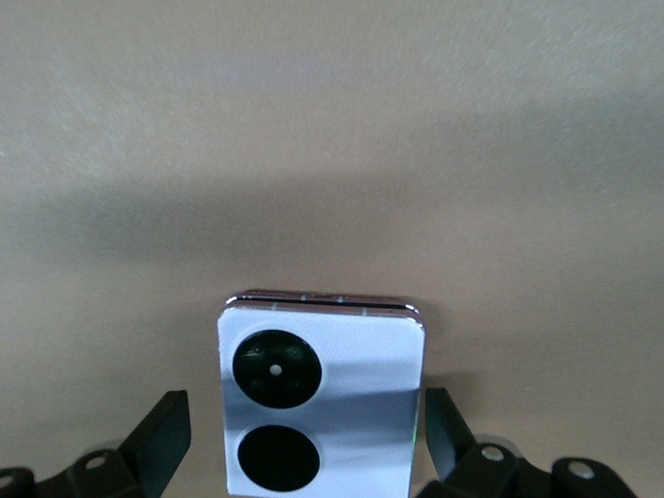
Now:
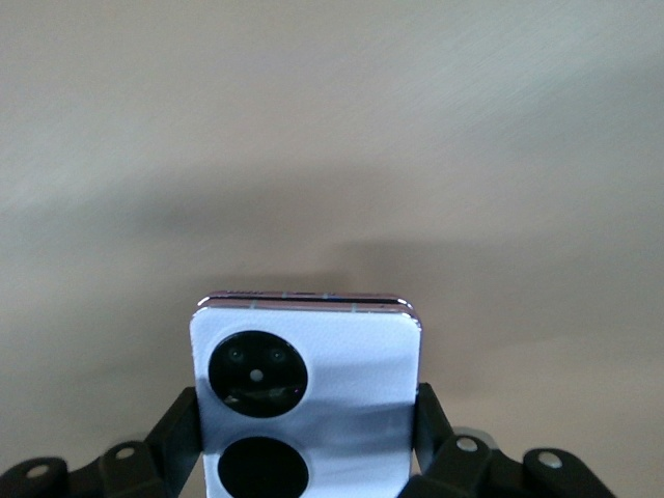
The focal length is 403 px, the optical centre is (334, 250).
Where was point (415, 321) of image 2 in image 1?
moved
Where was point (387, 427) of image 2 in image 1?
moved
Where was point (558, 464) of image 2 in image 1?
on the gripper
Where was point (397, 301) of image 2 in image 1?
moved
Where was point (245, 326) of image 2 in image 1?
moved
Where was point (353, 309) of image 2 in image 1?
moved
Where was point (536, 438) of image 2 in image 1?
out of view
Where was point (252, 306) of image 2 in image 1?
moved
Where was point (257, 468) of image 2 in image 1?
moved
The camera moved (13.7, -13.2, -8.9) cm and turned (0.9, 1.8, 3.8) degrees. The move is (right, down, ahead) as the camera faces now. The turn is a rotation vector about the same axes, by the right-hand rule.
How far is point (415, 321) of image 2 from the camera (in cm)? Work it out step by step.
Same point in image 1: it moved, so can't triangulate
Estimated depth ≈ 12.2 cm
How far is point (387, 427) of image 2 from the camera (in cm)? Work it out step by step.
Same point in image 1: it moved, so can't triangulate
Estimated depth ≈ 13.0 cm
